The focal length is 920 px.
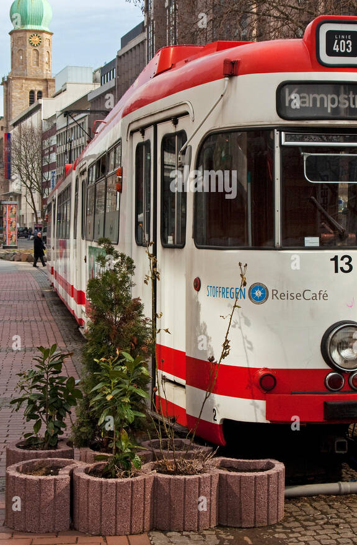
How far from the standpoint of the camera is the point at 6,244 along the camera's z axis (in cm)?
6420

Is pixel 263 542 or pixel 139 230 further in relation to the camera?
pixel 139 230

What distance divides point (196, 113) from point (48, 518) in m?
3.04

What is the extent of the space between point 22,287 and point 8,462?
25.0 meters

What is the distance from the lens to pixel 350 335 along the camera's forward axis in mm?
6139

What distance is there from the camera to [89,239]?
1370 cm

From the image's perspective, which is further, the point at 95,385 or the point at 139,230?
the point at 139,230

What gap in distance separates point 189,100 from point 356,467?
10.0 ft

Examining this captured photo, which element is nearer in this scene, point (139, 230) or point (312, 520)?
point (312, 520)

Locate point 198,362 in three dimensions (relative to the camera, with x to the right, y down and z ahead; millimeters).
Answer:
(143, 637, 6552)

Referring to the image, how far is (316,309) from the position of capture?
20.1ft

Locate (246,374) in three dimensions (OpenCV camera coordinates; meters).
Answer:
(0.45, 0.68, 6.17)

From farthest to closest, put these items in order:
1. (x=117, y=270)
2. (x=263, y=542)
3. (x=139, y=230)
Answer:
(x=139, y=230) → (x=117, y=270) → (x=263, y=542)

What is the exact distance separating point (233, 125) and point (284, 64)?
54 centimetres

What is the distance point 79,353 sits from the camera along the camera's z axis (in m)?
13.7

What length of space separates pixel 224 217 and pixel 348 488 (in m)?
2.04

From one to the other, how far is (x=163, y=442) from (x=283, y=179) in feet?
6.43

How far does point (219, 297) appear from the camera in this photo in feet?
20.9

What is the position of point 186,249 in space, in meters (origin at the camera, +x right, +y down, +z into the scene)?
(0.06, -0.17, 6.83)

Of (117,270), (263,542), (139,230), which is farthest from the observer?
(139,230)

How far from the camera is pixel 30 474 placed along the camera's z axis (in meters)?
5.81

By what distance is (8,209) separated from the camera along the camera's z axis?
208 ft

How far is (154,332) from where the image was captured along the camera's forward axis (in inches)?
260
